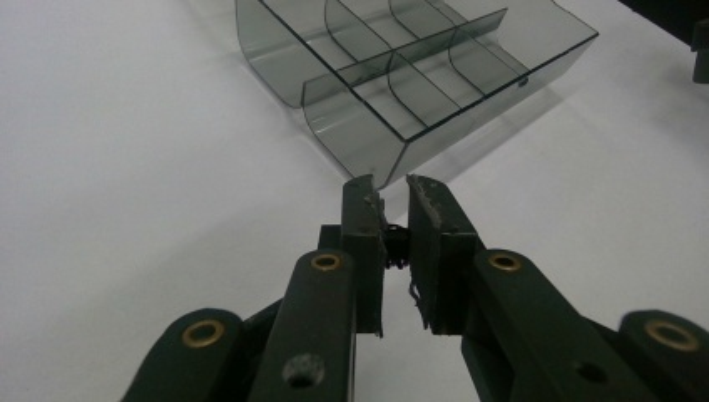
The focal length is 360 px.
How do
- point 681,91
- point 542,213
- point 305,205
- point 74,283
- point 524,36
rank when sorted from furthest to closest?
point 681,91 → point 524,36 → point 542,213 → point 305,205 → point 74,283

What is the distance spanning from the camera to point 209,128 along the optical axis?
0.581 feet

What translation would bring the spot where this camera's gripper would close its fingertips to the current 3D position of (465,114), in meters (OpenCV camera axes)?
(0.038, -0.039, 0.045)

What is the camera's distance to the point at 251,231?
154 mm

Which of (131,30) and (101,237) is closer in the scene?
(101,237)

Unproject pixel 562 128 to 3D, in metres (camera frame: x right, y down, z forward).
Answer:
(0.137, -0.048, 0.238)

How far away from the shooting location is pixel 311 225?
0.531 ft

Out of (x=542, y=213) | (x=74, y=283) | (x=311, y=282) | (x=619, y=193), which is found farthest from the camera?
(x=619, y=193)

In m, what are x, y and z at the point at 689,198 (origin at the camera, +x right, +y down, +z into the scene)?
(0.213, -0.002, 0.229)

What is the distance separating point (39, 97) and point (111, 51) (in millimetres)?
43

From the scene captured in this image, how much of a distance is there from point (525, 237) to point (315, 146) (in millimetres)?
117

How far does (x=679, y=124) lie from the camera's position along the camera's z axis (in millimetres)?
274

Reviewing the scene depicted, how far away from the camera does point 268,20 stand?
0.17m

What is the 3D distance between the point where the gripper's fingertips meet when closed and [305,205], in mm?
64

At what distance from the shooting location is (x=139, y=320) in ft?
0.42

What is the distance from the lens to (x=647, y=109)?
275mm

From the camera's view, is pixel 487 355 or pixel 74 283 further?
pixel 74 283

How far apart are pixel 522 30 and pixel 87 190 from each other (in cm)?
28.0

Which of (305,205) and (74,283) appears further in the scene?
(305,205)

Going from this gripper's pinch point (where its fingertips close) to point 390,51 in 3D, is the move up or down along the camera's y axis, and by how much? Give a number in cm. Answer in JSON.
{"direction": "up", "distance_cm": 8.3}

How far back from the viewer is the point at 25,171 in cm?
14.7

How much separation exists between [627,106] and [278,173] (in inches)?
10.55

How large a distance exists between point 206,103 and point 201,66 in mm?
28

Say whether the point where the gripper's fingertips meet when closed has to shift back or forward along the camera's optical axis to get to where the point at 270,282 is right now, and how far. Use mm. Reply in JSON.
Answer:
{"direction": "forward", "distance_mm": 33}

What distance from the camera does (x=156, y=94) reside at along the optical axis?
0.18 m

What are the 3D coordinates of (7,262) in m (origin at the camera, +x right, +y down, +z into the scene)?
(-0.124, 0.022, 0.129)

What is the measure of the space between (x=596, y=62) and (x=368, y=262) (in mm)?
321
